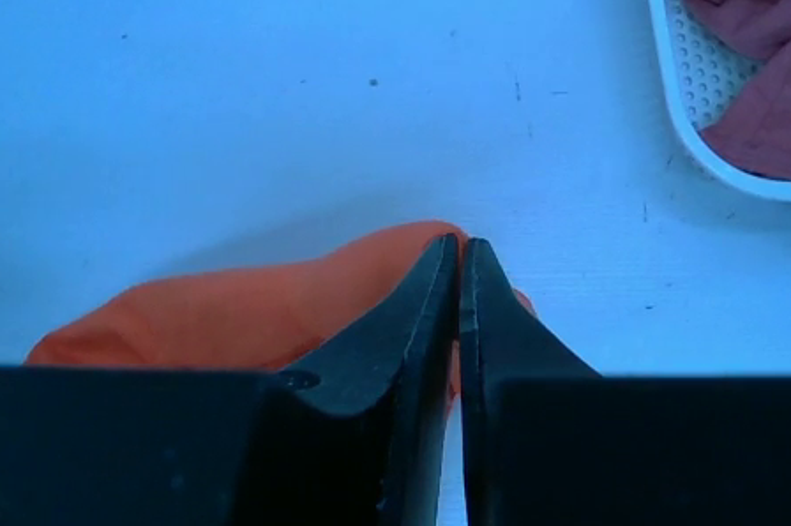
Splitting the image down the middle, would the right piece hold more or less of the basket near (707, 73) than the left piece? more
To set a cup down as far from the basket near (707, 73) as possible, which side of the image should it go on, left or right? left
